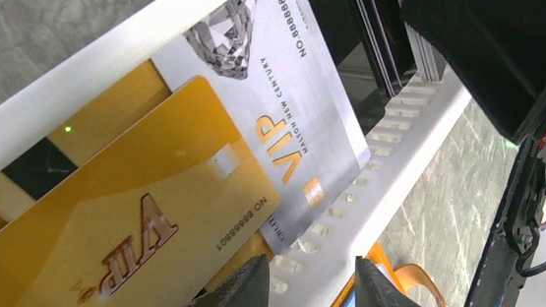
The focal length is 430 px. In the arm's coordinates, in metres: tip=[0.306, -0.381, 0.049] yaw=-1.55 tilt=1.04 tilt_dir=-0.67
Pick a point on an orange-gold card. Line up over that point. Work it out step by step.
Orange-gold card: at (109, 254)
Spot straight below the gripper: (285, 258)
Gap right in the picture ≈ -0.061 m
Gap up in the picture ≈ 0.012 m
Picture right, in the arm's axes = (cos(yaw), sin(yaw)) = (cos(-1.55), sin(-1.55)) = (0.021, -1.000)
Picture up, in the arm's axes = (-sin(yaw), cos(yaw)) = (1.000, 0.021)
Move = gap right * picture right + gap up * picture up = -0.061 * (0.021, -1.000) + 0.012 * (1.000, 0.021) = (0.011, 0.061) m
Goal = tip + move = (0.306, -0.381) + (0.011, 0.061) = (0.317, -0.320) m
Length of the move = sqrt(0.011^2 + 0.061^2) = 0.062 m
Lined up to begin with (within 0.02 m)? 0.062 >= 0.02, so no
